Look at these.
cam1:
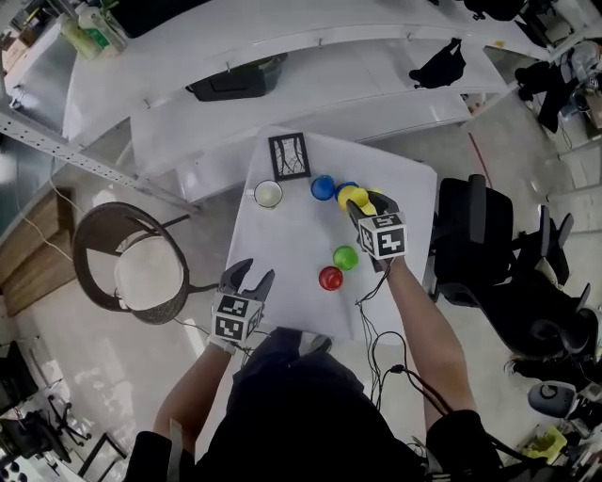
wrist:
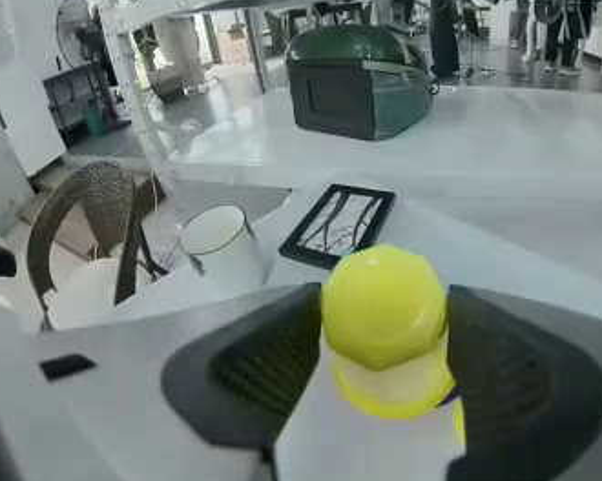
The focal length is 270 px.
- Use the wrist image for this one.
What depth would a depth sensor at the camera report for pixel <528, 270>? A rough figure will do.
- 25 cm.
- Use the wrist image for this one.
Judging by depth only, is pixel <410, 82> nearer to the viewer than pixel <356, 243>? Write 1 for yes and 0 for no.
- 0
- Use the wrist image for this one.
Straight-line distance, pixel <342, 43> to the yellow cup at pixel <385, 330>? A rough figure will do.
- 55 cm.
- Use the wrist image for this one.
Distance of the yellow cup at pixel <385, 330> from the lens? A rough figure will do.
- 9 cm.
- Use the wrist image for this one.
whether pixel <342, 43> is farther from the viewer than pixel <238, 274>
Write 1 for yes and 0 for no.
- 1
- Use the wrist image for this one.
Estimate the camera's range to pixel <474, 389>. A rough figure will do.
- 8 cm.
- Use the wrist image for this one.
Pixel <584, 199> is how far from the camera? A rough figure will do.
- 33 cm.
